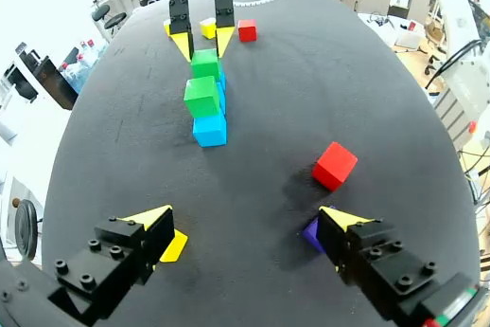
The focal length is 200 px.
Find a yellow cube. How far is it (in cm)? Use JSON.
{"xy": [209, 26], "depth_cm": 32.7}
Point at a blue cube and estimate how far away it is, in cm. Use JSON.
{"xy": [209, 128], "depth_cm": 20.0}
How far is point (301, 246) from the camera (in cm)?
15.7
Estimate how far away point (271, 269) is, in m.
0.15
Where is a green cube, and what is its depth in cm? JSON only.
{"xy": [201, 99], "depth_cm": 18.6}
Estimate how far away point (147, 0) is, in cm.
126.9
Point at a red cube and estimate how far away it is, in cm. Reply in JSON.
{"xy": [335, 165], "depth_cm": 16.3}
